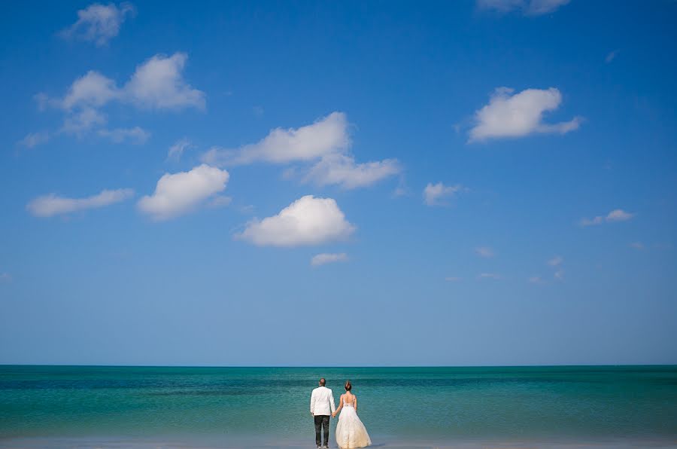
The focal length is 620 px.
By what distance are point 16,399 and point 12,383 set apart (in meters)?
35.1

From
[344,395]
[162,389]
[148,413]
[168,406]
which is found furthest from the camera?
[162,389]

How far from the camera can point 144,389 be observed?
6247 cm

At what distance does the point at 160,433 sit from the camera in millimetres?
22562

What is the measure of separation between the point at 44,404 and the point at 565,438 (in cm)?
3209

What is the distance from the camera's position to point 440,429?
23.9 metres

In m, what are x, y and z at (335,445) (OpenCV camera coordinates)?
(-0.10, 6.44, 18.00)

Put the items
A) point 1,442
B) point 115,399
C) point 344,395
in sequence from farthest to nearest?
point 115,399, point 1,442, point 344,395

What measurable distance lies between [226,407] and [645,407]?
23526 millimetres

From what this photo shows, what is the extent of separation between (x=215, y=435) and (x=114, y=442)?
11.9ft

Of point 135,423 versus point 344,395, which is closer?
point 344,395

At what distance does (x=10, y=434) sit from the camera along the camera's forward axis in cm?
2227

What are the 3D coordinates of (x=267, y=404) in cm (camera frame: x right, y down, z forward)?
(-437, 1109, 3800)

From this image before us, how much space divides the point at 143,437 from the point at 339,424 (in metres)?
8.56

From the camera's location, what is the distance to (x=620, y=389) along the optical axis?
57188 millimetres

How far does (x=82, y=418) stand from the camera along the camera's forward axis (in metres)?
29.1

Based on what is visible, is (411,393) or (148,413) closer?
(148,413)

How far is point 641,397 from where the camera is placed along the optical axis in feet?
144

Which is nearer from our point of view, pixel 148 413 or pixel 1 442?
pixel 1 442

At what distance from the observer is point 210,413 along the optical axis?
31609 mm

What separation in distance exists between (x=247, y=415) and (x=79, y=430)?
879 cm

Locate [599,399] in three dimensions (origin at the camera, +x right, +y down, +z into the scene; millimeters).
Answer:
(17383, 11630, 41062)

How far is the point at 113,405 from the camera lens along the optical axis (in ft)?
125
